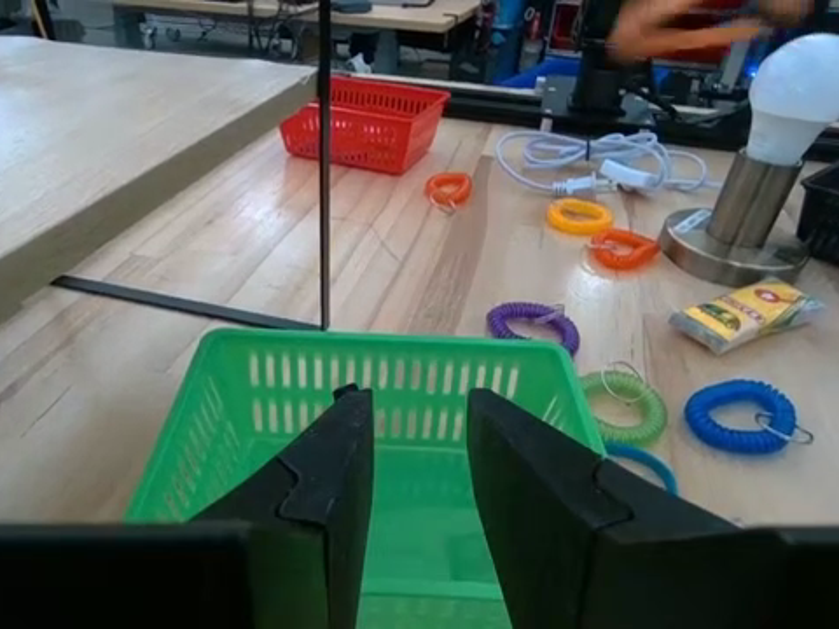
(1) Which side of the blue coil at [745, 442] would you tap to send it toward the middle of the picture, right or left?
A. right B. left
Solution: A
(2) Which of the blue coil or the yellow printed packet at [764, 308] would a wiper moving downward from the image's top border reach sooner?
A. the blue coil B. the yellow printed packet
Solution: B
